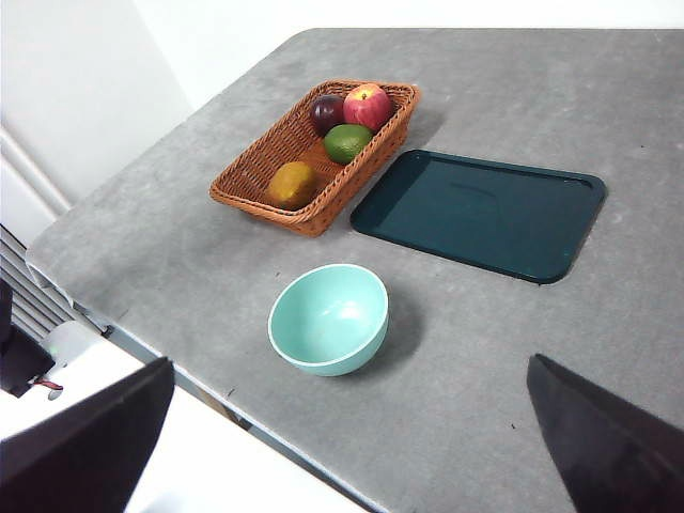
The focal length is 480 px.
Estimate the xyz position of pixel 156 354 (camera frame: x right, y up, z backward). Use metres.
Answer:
(-0.225, -0.115, -0.561)

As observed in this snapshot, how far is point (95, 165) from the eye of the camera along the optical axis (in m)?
1.523

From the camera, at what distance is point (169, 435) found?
481 mm

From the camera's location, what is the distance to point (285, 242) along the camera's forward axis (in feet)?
2.068

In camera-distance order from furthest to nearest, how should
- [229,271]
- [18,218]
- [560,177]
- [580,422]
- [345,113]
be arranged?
1. [18,218]
2. [345,113]
3. [229,271]
4. [560,177]
5. [580,422]

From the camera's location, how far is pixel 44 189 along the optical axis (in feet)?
4.673

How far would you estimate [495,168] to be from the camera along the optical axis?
60.7 cm

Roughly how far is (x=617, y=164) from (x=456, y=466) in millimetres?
394

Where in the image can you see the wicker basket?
(309,159)

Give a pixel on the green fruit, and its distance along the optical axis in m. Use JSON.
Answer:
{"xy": [346, 142], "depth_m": 0.650}

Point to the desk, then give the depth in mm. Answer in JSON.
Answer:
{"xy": [513, 353], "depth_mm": 437}

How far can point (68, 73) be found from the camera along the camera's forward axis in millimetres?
1385

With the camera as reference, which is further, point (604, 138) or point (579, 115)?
point (579, 115)

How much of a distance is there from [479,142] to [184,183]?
1.558ft

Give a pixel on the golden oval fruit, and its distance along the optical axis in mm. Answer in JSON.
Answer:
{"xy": [290, 183], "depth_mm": 624}

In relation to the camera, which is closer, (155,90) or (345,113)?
(345,113)

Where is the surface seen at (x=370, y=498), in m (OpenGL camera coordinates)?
(0.016, -0.195, -0.387)

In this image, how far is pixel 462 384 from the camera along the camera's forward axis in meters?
0.431

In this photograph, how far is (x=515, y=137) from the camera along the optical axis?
645mm

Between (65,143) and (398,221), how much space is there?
4.165 ft

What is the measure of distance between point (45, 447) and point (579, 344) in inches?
16.94
